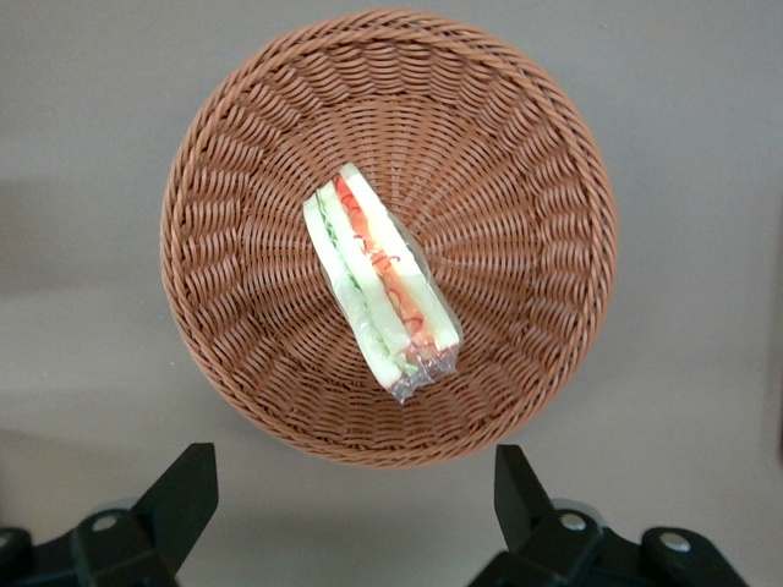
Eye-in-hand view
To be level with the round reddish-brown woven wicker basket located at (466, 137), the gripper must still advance 19 cm.
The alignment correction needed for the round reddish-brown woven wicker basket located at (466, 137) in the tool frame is 6 cm right and 14 cm up.
